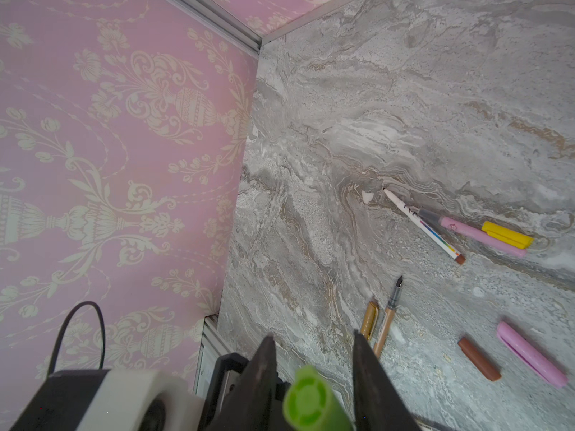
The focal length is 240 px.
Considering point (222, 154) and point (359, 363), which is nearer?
point (359, 363)

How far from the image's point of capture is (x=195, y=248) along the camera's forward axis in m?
0.677

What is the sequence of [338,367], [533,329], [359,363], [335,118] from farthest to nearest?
1. [335,118]
2. [338,367]
3. [533,329]
4. [359,363]

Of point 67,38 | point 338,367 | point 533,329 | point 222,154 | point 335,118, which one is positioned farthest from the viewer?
point 222,154

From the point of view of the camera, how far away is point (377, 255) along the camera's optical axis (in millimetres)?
341

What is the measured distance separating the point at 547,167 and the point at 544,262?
8.8cm

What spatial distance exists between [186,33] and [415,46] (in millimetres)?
509

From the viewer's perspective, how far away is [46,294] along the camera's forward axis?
51.1 cm

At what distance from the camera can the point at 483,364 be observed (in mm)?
234

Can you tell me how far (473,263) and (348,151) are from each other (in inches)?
9.13

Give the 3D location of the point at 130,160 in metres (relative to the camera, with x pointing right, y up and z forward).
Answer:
(-0.331, 0.112, 0.552)

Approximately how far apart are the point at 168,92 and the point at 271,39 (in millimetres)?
267

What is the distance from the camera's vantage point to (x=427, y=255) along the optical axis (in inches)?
11.41

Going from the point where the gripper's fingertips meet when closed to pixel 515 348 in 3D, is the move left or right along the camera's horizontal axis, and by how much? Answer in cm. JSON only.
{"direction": "right", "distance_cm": 21.5}

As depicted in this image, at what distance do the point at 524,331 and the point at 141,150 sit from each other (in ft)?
2.265

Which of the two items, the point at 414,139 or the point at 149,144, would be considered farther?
the point at 149,144

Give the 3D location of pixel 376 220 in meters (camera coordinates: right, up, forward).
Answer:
(0.133, -0.007, 0.346)

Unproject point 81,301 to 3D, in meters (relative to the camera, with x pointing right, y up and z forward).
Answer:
(-0.418, -0.165, 0.546)

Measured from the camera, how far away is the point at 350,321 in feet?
1.207

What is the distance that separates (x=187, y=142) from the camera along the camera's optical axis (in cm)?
61.7

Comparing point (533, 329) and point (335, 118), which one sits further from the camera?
point (335, 118)

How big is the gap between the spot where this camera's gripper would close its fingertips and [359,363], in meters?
0.024

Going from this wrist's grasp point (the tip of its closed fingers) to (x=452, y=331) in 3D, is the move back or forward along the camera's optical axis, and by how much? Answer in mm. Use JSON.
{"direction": "forward", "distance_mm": 170}

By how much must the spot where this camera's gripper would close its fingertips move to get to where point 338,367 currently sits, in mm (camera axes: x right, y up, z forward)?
(73, -175, 284)

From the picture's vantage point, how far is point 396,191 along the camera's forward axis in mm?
326

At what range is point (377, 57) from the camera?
1.190ft

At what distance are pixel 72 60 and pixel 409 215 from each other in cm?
62.5
